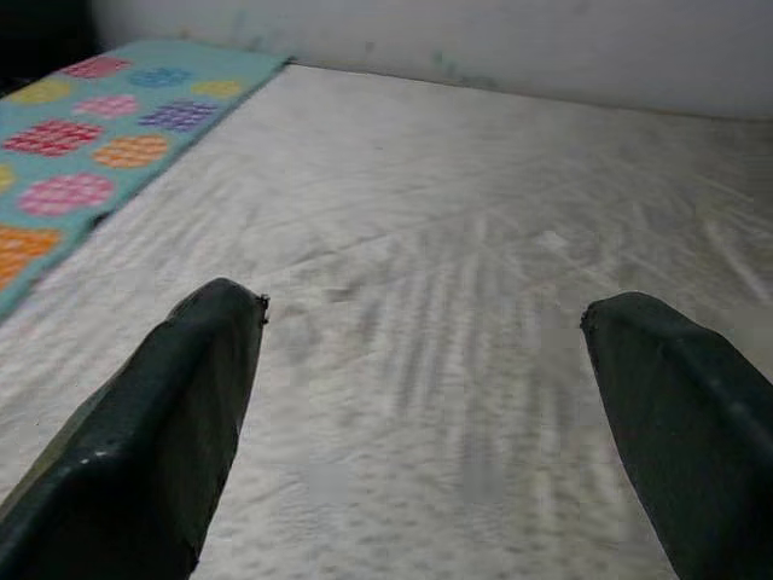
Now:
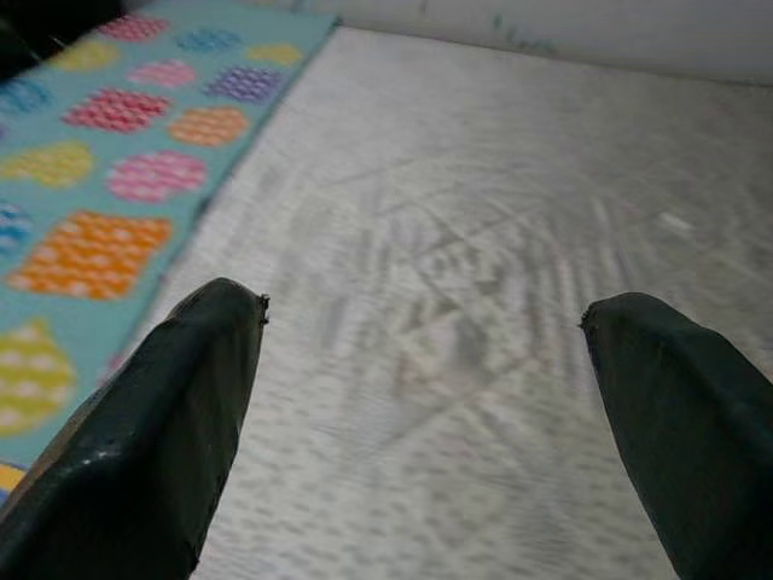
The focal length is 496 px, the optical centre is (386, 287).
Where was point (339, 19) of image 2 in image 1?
[292, 58]
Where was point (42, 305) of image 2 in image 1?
out of view
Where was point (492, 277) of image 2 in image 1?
[345, 286]
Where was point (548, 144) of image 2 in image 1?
[454, 168]
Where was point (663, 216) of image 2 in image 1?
[544, 234]
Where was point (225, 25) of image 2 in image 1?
[181, 65]
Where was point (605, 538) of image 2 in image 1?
[361, 521]
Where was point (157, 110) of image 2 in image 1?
[89, 138]
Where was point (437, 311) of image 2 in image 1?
[283, 315]
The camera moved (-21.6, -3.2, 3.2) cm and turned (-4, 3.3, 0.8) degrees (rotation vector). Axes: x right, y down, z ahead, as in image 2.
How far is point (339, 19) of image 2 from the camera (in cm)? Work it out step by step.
Match in image 1: (292, 58)
Lens distortion: small
With the camera's turn undone = (292, 58) rotated by (4, -3.3, -0.8) degrees = (254, 13)
Disparity in x = 254 - 339 = -85 px
Pixels from centre = 254 - 386 = -132 px
Depth = (focal length · move right - pixels from centre · move ahead) / disparity = (496 · (-21.6) - (-132) · 3.2) / (-85) = (-10713.6 - (-422.4)) / (-85) = -10291.2 / (-85) = 121.1 cm
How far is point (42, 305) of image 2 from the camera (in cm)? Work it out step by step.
Match in image 1: out of view, so can't triangulate
Depth by eye ≈ 50.6 cm
